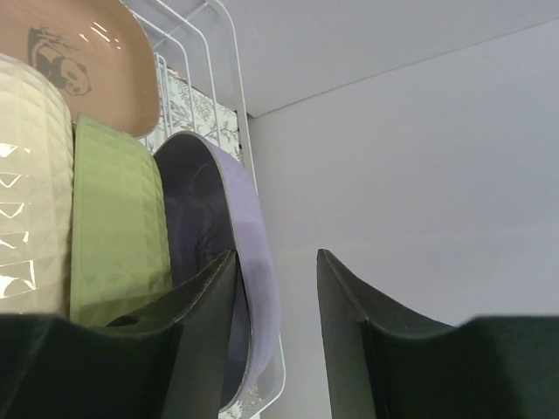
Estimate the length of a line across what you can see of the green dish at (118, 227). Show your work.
Real size ≈ 3.5 cm
Opposite edges: (73, 221), (166, 224)
Size in the image = √((166 − 73)² + (224 − 221)²) = 93 px
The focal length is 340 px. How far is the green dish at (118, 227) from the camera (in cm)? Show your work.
Distance = focal length × real size / size in the image = 340 × 3.5 / 93 = 12.8 cm
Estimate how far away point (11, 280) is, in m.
0.094
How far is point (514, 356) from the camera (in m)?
0.032
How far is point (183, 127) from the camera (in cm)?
43.0
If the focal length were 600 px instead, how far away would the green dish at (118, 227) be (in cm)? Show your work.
Distance = focal length × real size / size in the image = 600 × 3.5 / 93 = 22.6 cm
